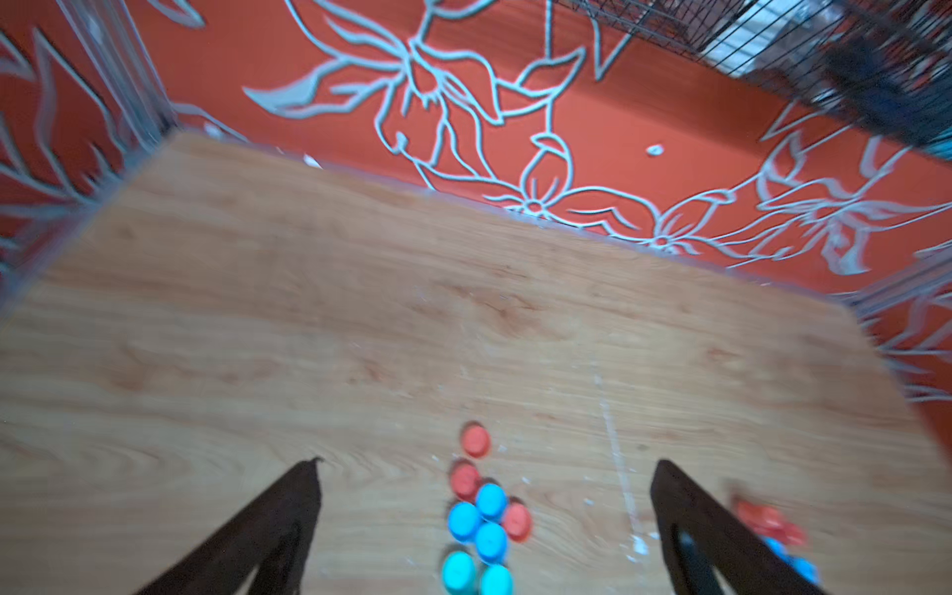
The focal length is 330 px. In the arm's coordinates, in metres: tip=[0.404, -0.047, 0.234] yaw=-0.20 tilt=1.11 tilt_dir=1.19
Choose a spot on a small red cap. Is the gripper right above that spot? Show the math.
Small red cap: pixel (517, 521)
Where the gripper would land: (390, 516)
Gap right in the picture ≈ 0.107 m
Gap up in the picture ≈ -0.003 m
Picture right, in the arm's axes = (cos(yaw), sin(yaw)) = (cos(-0.20), sin(-0.20)) = (0.980, -0.199)
Picture up, in the arm's axes = (-sin(yaw), cos(yaw)) = (0.199, 0.980)
Move = gap right × picture right + gap up × picture up = 0.107 × (0.980, -0.199) + (-0.003) × (0.199, 0.980) = (0.104, -0.024) m
Goal = tip + move = (0.404, -0.047) + (0.104, -0.024) = (0.508, -0.071) m
Length of the move = √(0.104² + (-0.024)²) = 0.107 m
Lined up (within 0.02 m)? 0.107 ≥ 0.02, so no
